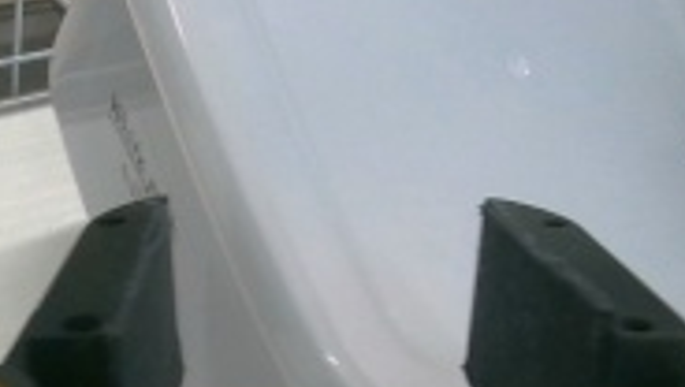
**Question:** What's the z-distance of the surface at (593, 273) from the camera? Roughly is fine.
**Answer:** about 4 in

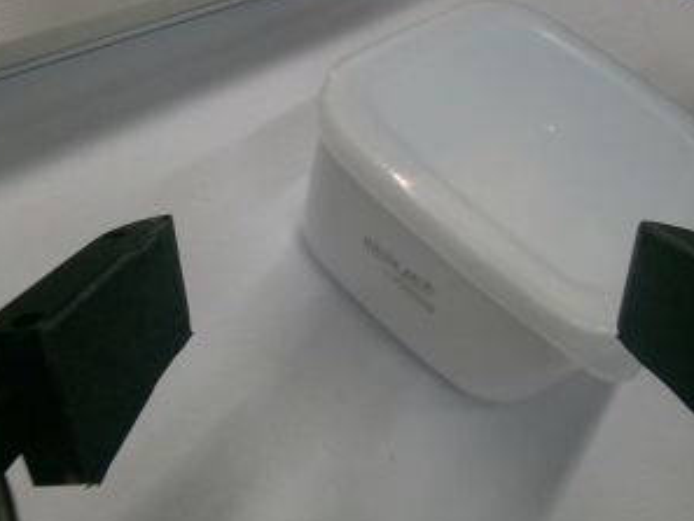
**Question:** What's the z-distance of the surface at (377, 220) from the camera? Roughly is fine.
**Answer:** about 6 in

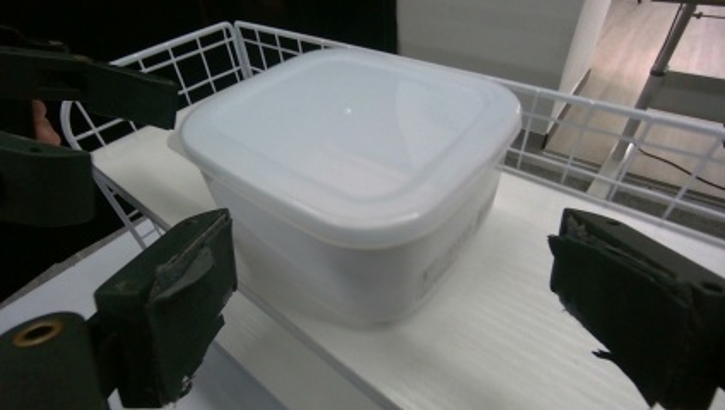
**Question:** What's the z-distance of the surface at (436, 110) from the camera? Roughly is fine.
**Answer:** about 6 in

